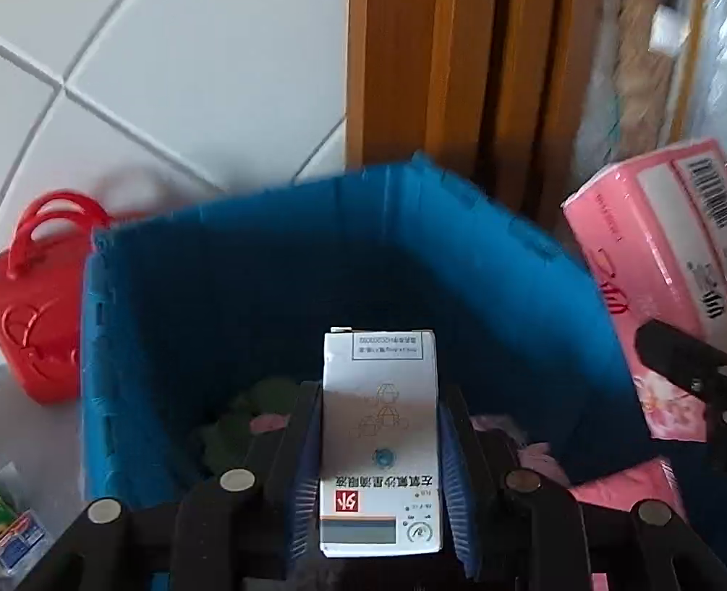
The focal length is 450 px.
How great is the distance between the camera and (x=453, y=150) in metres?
0.687

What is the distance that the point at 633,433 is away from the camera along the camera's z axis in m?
0.326

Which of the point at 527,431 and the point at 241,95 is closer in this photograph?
the point at 527,431

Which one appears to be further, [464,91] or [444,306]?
[464,91]

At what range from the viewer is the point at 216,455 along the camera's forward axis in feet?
1.526

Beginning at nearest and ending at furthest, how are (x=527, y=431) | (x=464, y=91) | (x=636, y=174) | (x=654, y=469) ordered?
(x=636, y=174)
(x=654, y=469)
(x=527, y=431)
(x=464, y=91)

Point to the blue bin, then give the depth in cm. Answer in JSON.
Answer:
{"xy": [261, 301], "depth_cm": 54.6}

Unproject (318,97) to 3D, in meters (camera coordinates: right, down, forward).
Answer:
(-0.075, -0.324, 0.676)

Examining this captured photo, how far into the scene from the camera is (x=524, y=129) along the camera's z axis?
73.3cm

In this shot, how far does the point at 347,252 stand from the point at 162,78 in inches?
14.80

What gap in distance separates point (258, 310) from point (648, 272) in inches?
18.72

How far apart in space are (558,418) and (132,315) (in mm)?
429

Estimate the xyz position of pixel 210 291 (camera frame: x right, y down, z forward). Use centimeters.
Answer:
(-18.1, -0.4, 50.4)

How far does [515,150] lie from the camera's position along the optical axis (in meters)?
0.752

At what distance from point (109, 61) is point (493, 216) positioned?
0.552 metres

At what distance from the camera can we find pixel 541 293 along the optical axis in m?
0.398

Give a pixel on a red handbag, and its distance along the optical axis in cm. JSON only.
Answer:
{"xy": [34, 316], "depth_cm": 46.7}

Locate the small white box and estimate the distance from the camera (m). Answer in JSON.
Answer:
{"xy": [380, 445], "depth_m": 0.111}

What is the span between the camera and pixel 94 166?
56.0 centimetres

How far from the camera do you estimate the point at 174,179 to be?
0.638 m
